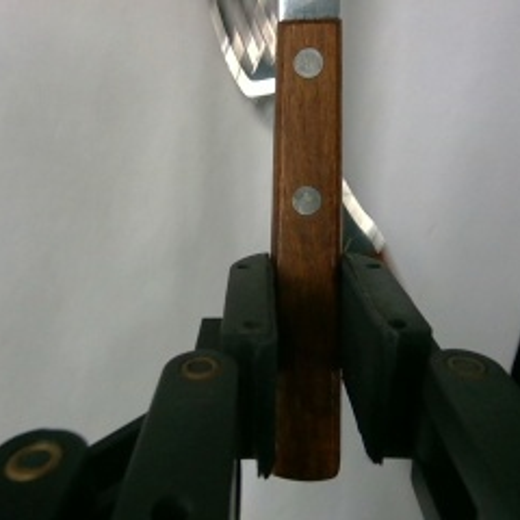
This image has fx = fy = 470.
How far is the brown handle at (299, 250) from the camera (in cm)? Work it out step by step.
Physical size ~ 1.2 cm
Edges: (274, 250), (339, 250)
Size in the image = 339 - 274 = 65 px
Depth = focal length * physical size / size in the image = 470 * 1.2 / 65 = 8.7 cm
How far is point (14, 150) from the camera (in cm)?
14.5
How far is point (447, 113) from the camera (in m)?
0.143
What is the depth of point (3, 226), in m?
0.144
